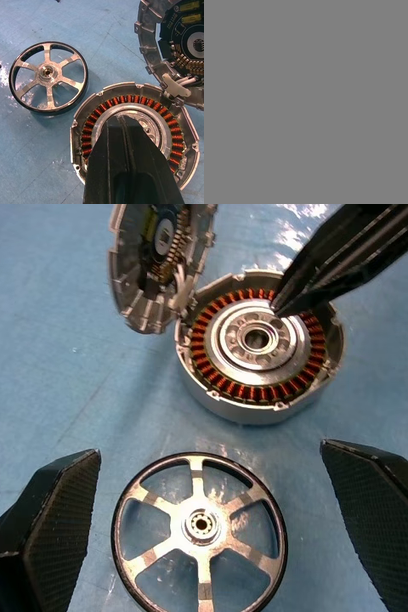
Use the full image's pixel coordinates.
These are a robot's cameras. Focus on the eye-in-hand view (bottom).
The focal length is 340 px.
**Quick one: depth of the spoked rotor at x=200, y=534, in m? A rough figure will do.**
Along the camera's viewing axis, the spoked rotor at x=200, y=534 is 0.15 m out.

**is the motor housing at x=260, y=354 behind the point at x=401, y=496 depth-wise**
Yes.

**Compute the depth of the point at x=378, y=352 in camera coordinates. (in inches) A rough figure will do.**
The camera is separated from the point at x=378, y=352 by 9 in.

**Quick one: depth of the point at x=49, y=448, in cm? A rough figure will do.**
The point at x=49, y=448 sits 19 cm from the camera.

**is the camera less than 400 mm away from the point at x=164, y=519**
Yes.

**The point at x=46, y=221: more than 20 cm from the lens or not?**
Yes.

